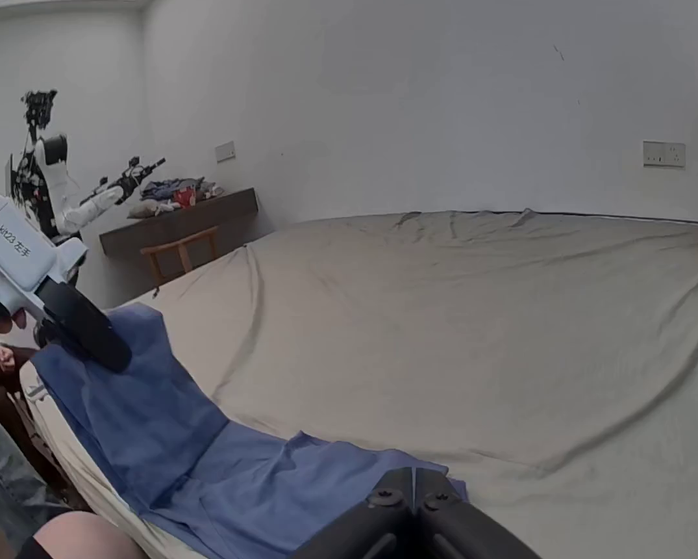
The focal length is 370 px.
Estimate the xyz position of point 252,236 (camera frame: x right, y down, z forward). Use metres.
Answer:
(-0.590, -0.261, 2.206)

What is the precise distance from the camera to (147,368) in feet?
1.242

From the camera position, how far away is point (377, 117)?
155.5cm

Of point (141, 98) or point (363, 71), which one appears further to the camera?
point (141, 98)

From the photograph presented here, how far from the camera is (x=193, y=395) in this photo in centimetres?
41.4

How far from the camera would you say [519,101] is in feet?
4.024

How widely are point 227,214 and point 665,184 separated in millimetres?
2044

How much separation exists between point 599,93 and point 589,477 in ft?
4.543

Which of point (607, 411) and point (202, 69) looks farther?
point (202, 69)

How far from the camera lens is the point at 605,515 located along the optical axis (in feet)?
0.684

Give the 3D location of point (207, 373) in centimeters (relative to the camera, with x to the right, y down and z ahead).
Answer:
(-24.7, 15.4, 59.6)

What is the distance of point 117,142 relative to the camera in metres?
2.170

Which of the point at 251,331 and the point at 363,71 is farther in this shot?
the point at 363,71

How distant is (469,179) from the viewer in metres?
1.442

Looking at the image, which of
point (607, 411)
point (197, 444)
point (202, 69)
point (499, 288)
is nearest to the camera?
point (607, 411)

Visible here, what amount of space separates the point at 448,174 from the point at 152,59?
2290 mm

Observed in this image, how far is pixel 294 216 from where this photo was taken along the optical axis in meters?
1.989

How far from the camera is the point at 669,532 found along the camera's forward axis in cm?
16.5

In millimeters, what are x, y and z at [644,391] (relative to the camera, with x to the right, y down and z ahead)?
(345, 128, 323)

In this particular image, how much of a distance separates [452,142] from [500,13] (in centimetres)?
58.4

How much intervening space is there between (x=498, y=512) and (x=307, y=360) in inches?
15.07

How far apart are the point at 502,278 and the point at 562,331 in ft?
0.840

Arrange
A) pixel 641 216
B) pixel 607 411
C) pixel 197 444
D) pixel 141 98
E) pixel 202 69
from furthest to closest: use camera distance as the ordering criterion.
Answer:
pixel 141 98 > pixel 202 69 > pixel 641 216 > pixel 197 444 > pixel 607 411
